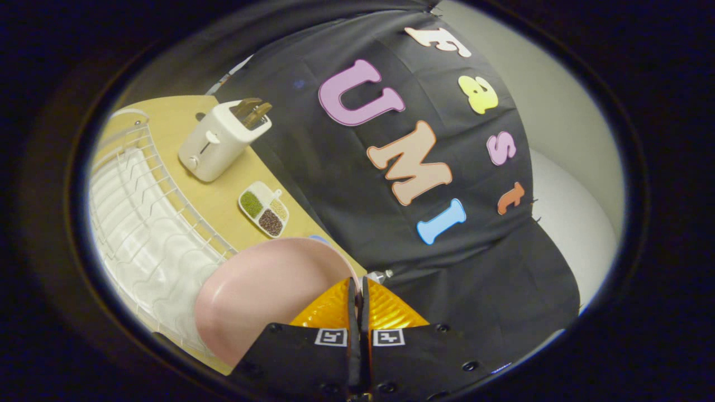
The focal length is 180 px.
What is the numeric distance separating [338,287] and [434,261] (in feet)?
3.472

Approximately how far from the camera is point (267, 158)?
2.316 feet

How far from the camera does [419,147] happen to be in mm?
728

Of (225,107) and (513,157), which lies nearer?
(225,107)

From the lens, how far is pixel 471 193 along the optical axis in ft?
2.783

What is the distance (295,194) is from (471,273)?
116.0 centimetres

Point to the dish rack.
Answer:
(145,224)

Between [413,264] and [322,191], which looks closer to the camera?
[322,191]

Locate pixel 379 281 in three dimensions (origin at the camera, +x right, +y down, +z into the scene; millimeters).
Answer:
(68, 301, 609)

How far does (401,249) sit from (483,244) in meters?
0.597

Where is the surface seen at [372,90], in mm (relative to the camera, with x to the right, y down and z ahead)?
(50, -556, 602)

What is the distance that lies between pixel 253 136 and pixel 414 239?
897 mm

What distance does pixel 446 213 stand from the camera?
0.888 meters

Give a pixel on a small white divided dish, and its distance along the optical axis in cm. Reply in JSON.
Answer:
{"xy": [263, 208], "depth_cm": 49.3}

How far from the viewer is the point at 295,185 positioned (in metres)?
0.774

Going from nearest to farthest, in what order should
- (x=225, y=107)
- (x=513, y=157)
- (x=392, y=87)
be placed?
(x=225, y=107) → (x=392, y=87) → (x=513, y=157)

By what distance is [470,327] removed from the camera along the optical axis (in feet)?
2.113

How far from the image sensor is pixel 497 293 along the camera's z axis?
719 millimetres

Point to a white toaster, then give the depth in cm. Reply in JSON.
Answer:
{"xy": [221, 140], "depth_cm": 26.6}

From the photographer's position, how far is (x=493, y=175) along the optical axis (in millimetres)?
808

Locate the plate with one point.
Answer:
(263, 291)
